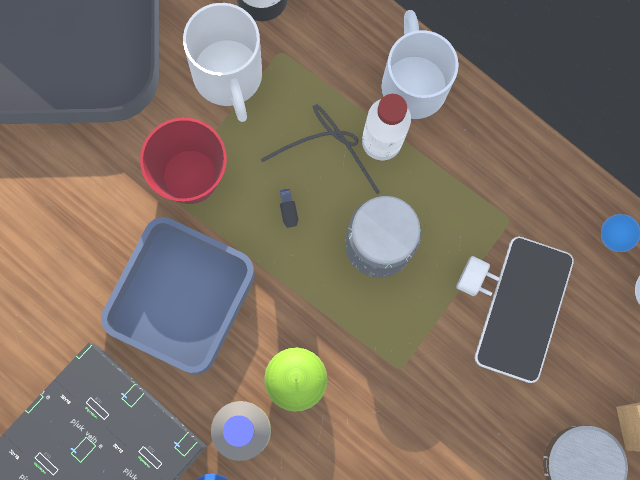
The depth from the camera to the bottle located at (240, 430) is 101.0 centimetres.
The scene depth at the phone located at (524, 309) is 116.0 centimetres.
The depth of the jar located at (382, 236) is 108.1 centimetres.
